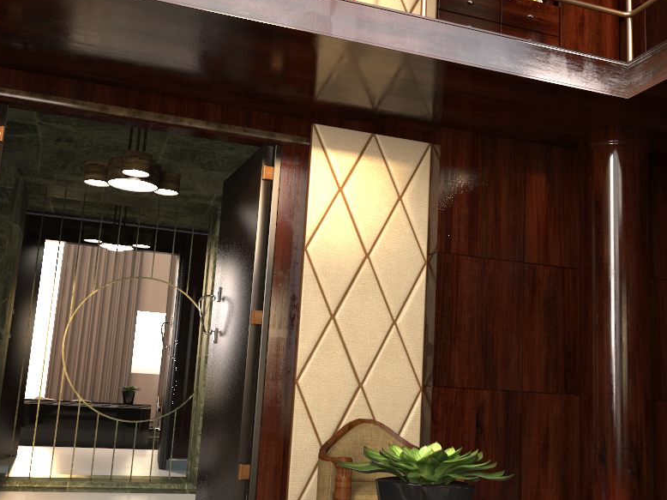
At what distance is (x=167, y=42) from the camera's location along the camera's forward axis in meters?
2.90

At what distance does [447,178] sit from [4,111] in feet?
6.51

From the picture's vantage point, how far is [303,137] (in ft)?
11.8

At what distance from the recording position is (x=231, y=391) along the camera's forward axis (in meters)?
3.59

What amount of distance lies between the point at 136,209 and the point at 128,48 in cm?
224

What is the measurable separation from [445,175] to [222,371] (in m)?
1.46

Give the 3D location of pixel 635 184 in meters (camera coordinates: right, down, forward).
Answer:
(1.37, -0.30, 3.43)

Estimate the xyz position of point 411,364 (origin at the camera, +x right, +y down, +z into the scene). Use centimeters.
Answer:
(36, 52, 348)

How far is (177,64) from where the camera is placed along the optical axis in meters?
3.10

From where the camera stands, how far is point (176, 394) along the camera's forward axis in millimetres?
4993

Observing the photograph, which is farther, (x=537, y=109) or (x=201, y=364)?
(x=201, y=364)

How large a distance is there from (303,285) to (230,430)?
0.77 m

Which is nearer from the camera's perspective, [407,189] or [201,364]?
[407,189]

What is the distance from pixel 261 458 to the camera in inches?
131

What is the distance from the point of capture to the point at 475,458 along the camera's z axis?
3.62 feet

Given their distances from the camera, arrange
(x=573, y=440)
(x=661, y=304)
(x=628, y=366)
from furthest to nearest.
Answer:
(x=661, y=304) → (x=573, y=440) → (x=628, y=366)

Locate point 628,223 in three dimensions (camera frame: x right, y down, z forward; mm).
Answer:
(1326, -119, 3394)

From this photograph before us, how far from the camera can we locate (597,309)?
11.1 ft

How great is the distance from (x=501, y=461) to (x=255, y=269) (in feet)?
4.65

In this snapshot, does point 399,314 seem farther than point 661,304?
No

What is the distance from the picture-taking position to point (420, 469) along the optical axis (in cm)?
115

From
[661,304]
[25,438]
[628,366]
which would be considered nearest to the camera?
[628,366]

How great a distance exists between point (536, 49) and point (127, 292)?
3106mm
